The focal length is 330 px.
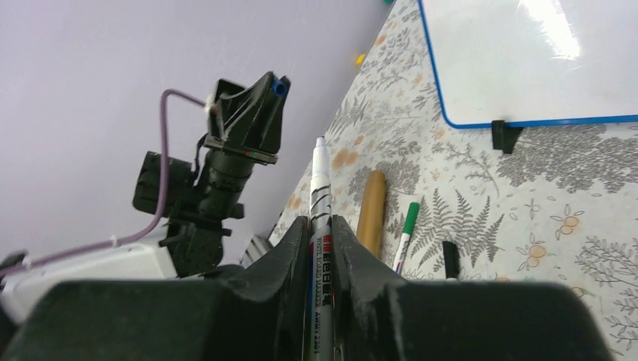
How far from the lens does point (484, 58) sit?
33.0 centimetres

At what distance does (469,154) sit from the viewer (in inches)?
15.27

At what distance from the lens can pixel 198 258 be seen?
1.318 feet

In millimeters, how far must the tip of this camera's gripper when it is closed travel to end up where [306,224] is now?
16

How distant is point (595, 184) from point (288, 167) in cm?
63.9

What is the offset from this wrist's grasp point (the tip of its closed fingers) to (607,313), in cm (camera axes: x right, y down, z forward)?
(20.4, 7.3, 8.0)

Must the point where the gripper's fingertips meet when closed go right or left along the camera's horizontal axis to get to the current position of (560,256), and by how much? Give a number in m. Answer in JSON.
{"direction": "right", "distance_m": 0.199}

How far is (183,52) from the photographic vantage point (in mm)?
669

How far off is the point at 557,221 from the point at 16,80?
0.822 metres

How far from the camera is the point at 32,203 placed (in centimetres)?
61.2

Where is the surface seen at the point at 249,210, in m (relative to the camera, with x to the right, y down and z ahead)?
(-0.179, 0.066, 0.803)

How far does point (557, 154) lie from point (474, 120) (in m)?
0.093

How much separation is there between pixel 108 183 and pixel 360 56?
0.653 meters

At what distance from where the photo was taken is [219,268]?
48.1 centimetres

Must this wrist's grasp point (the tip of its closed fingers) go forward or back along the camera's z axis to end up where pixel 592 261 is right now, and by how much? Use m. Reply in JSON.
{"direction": "forward", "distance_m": 0.099}

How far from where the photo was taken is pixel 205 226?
403 mm

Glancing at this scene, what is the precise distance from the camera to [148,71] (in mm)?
648

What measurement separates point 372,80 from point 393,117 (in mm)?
157

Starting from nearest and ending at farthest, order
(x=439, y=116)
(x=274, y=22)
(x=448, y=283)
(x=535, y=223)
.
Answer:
(x=448, y=283) → (x=535, y=223) → (x=439, y=116) → (x=274, y=22)

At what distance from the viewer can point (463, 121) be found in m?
0.383

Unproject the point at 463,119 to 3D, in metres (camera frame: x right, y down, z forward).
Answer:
(0.167, -0.077, 0.382)

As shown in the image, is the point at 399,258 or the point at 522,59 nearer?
the point at 522,59

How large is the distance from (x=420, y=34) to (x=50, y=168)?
0.741 metres

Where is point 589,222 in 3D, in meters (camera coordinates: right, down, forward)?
(0.217, 0.031, 0.261)

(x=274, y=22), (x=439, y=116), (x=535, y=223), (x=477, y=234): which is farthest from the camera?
(x=274, y=22)

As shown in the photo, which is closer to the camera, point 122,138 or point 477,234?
point 477,234

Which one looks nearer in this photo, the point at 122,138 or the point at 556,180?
the point at 556,180
